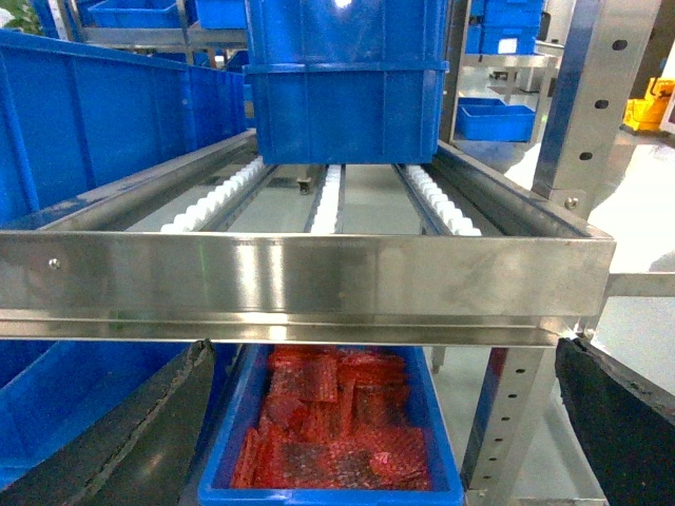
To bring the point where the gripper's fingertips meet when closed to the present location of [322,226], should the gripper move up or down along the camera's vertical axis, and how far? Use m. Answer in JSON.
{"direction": "up", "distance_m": 0.062}

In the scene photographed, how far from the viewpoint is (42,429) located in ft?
2.670

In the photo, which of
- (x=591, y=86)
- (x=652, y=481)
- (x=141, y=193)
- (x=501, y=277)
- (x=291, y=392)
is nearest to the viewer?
(x=652, y=481)

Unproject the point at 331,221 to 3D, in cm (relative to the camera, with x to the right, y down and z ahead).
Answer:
(-1.4, -4.5, 46.4)

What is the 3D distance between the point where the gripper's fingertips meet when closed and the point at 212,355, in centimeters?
4.1

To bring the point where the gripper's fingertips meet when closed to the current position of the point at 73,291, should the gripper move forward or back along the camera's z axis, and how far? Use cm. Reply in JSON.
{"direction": "forward", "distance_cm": 23.8}

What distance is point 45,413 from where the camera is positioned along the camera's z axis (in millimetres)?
824

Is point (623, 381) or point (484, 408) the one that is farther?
point (484, 408)

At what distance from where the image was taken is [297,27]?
70.0 centimetres

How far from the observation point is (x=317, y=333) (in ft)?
1.181

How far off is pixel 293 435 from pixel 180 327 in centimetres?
45.3

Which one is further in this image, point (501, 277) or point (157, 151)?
point (157, 151)

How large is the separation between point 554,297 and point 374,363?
60.4 cm

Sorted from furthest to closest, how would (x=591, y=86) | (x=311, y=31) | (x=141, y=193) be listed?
(x=311, y=31) → (x=141, y=193) → (x=591, y=86)

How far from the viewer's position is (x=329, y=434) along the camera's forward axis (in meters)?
0.757

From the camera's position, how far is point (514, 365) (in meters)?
0.574

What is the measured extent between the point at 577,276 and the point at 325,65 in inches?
21.80

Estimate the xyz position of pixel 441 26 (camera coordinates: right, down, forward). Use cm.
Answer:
(16.1, -39.4, 69.9)

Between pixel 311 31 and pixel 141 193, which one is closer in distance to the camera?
pixel 141 193

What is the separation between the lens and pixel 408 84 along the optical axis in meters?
0.722

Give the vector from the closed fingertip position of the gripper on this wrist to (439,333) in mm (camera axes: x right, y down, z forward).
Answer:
(70, 36, 253)

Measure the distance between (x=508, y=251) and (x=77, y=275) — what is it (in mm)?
337

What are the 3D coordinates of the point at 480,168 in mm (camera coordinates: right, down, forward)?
(196, -138, 610)

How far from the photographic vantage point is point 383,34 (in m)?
0.697

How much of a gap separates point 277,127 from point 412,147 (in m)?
0.248

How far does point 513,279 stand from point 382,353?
0.632m

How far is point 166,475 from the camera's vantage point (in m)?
0.079
